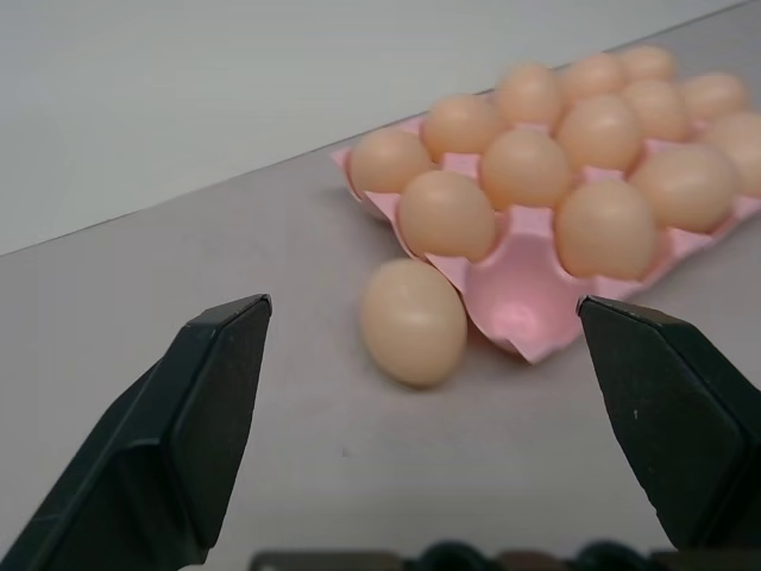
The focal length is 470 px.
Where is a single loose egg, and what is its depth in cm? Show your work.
Location: (413, 321)
Edges: (369, 280), (456, 366)
Size in the image = √((456 - 369)² + (366 - 280)²) = 122 px
Actual size ≈ 4.5 cm
Distance from the camera = focal length × actual size / size in the image = 470 × 4.5 / 122 = 17.3 cm
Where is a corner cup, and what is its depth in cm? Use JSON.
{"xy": [528, 293], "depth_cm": 19.4}
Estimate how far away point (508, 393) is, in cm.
18.0
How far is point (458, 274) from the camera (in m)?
0.18
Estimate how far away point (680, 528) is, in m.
0.07
